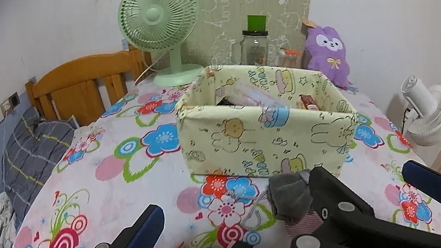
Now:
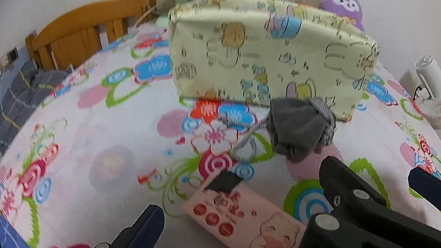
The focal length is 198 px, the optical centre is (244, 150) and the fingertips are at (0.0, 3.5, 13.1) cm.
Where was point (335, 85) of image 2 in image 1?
[322, 154]
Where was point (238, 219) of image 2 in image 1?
out of view
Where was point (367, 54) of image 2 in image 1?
[347, 126]
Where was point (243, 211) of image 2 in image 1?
out of view
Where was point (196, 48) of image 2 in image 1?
[202, 139]
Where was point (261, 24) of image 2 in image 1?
[255, 118]
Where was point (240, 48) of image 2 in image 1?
[239, 138]
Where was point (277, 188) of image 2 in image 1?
out of view
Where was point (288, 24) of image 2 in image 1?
[278, 115]
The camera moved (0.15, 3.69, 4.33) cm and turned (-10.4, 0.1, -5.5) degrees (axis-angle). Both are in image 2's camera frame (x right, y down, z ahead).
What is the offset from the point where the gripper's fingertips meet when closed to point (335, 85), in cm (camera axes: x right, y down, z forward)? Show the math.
Match in image 1: (322, 154)
Lens distortion: too large to triangulate
Estimated depth ≈ 16.7 cm
Right of the camera ≈ 8.7 cm
Down from the camera ≈ -6.2 cm
From the fingertips = (right, down, depth) − fingertips = (8.7, -6.2, 16.7) − (0.0, 3.5, 13.1) = (8.7, -9.7, 3.6) cm
Between the fingers? no
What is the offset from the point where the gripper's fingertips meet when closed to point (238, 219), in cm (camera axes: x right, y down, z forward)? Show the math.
Match in image 1: out of view, so can't triangulate
Estimated depth ≈ 11.5 cm
Right of the camera ≈ -0.4 cm
Down from the camera ≈ 4.2 cm
From the fingertips = (right, down, depth) − fingertips = (-0.4, 4.2, 11.5) − (0.0, 3.5, 13.1) = (-0.4, 0.7, -1.6) cm
Between the fingers? yes
